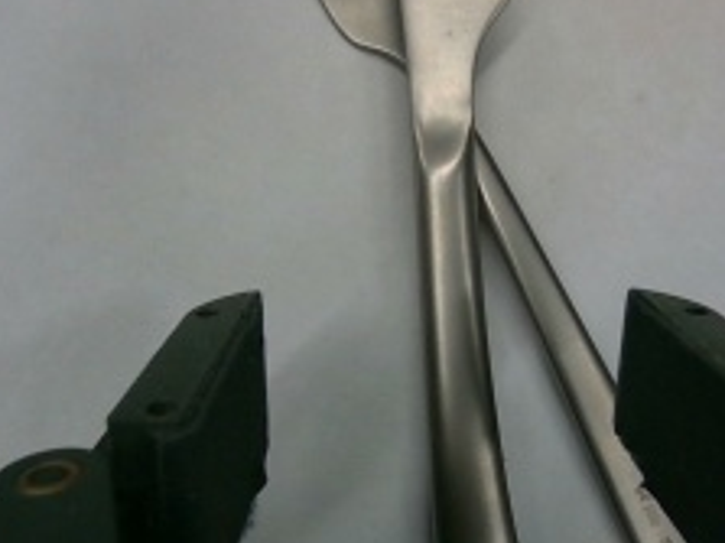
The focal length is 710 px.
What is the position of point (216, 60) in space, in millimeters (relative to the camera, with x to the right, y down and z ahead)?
(-28, -41, 139)

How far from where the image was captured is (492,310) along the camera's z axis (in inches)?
5.33

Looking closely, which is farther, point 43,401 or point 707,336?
point 43,401

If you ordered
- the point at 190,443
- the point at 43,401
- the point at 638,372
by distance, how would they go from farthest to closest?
the point at 43,401 > the point at 638,372 > the point at 190,443

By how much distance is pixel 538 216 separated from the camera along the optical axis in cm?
13.9

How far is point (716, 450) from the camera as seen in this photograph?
0.07m

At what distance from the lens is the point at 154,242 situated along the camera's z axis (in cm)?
13.3

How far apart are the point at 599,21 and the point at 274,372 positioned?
0.319 ft

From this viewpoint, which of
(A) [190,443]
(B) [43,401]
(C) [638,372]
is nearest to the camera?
(A) [190,443]

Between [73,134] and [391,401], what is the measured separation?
78 millimetres

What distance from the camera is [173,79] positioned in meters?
0.14

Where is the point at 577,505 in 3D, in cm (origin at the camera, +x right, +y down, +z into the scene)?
(4.1, 4.4, 13.1)

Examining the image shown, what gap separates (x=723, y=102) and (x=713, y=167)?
0.047 ft

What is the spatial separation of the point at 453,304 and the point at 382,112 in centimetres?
4.1

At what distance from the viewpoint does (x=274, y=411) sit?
130 mm

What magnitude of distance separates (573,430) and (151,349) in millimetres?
81

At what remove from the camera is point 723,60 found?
146 millimetres

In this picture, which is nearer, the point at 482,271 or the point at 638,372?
the point at 638,372

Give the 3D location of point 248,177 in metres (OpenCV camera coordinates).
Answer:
(-0.022, -0.018, 0.136)

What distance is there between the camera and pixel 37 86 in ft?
0.45

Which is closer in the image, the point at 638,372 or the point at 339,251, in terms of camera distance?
the point at 638,372

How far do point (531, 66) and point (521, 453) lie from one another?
0.252 ft

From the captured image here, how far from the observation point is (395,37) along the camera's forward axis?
140 millimetres
